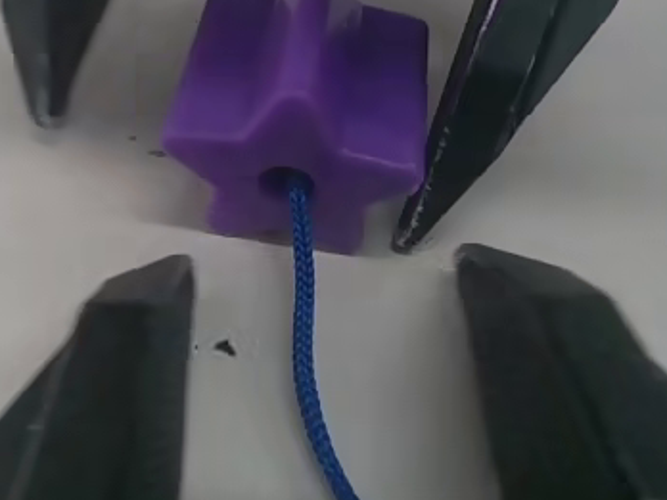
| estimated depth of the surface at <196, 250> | 10.7 cm |
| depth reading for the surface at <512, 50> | 9.5 cm |
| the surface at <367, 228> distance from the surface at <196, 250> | 2.5 cm |
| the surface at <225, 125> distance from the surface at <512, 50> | 3.7 cm |
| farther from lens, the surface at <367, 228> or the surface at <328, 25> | the surface at <367, 228> |
